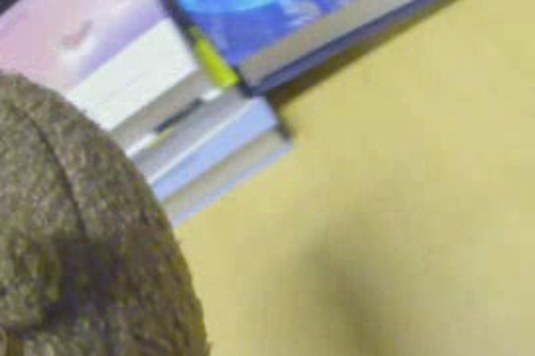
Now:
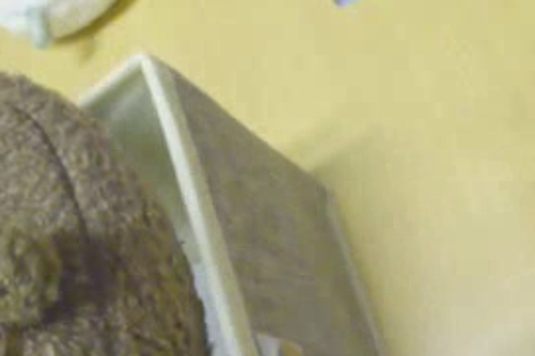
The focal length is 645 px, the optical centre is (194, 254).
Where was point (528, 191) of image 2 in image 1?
out of view
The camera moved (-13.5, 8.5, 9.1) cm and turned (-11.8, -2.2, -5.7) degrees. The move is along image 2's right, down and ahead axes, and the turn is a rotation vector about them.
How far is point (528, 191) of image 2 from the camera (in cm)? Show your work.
Same point in image 1: out of view, so can't triangulate
Depth by eye ≈ 30.8 cm
